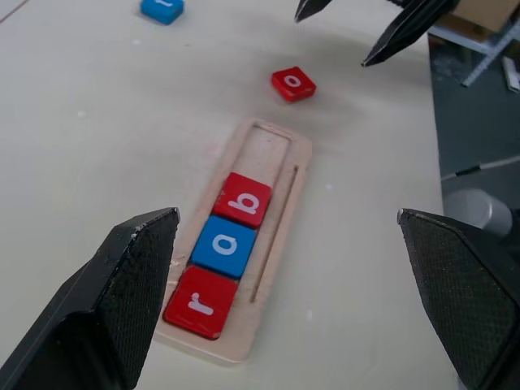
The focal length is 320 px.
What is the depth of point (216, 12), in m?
0.308
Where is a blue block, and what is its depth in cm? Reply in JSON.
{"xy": [224, 244], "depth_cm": 19.2}
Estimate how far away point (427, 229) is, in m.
0.087
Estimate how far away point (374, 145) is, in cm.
27.0
